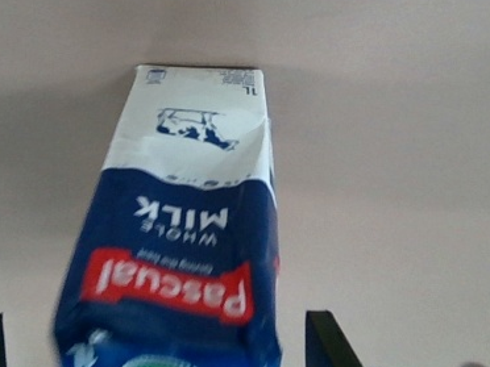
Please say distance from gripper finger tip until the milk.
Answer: Something like 0.026 m.
